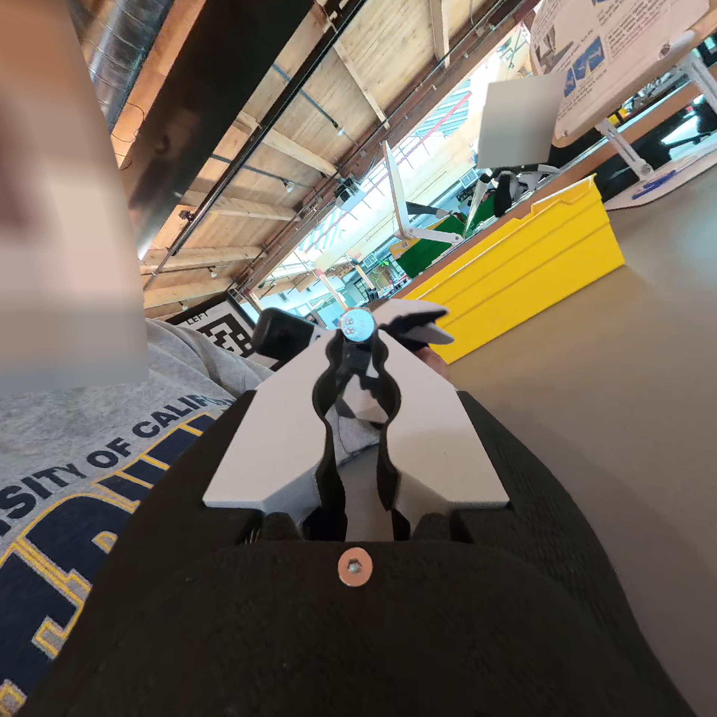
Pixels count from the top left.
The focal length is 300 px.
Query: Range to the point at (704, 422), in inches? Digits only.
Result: 5.5
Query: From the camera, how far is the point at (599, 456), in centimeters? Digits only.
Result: 15.9
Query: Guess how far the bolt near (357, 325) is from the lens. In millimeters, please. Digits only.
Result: 137
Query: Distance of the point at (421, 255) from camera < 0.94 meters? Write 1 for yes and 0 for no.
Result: 0
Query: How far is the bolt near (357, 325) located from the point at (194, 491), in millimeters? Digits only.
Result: 90
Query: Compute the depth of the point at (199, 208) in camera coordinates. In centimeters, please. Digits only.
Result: 387.8
